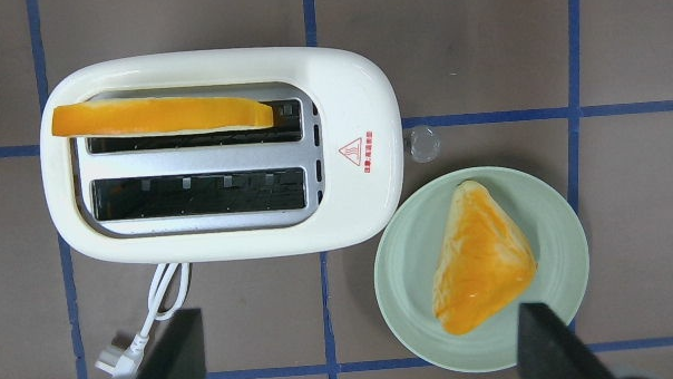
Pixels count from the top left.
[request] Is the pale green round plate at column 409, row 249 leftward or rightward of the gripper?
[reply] right
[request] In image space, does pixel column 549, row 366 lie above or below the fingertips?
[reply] below
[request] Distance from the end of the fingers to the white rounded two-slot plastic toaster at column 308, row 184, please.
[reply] 0.160 m
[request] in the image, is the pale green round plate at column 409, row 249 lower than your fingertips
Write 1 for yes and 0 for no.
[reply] 0
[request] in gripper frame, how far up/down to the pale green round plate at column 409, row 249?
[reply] down by 0.092 m
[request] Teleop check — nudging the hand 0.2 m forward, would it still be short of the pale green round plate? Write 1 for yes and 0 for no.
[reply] 1
